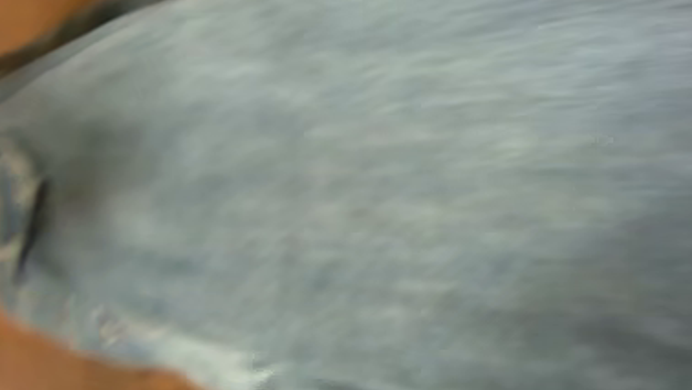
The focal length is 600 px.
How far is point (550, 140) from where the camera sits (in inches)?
8.12

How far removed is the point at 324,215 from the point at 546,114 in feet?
0.34

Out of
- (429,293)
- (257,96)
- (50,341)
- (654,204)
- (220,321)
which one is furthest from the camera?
(50,341)

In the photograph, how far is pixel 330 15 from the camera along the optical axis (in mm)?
253

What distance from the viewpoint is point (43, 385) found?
0.45 meters

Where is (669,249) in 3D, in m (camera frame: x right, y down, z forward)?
(0.099, 0.017, 0.189)

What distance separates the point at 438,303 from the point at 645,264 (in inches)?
2.97

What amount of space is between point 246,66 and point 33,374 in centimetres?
34.3

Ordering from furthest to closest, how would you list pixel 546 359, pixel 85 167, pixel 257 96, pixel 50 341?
pixel 50 341 → pixel 85 167 → pixel 257 96 → pixel 546 359

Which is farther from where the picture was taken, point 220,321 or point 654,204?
point 220,321

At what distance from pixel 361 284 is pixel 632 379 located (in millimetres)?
107

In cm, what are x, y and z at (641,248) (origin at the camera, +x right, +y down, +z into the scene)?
(9.2, 1.7, 19.3)

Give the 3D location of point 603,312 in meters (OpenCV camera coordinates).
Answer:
(0.084, 0.039, 0.202)

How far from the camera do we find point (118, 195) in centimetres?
33.3

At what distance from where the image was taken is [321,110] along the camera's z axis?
0.26 meters

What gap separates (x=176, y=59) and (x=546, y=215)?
19.8 centimetres

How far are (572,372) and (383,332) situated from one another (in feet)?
0.25

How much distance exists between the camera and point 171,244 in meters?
0.32

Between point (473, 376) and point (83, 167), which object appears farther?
point (83, 167)

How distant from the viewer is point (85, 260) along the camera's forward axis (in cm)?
35.8

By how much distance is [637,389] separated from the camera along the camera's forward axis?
0.20 m

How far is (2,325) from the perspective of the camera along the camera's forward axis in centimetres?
48.4

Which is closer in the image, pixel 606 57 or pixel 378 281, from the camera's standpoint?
pixel 606 57
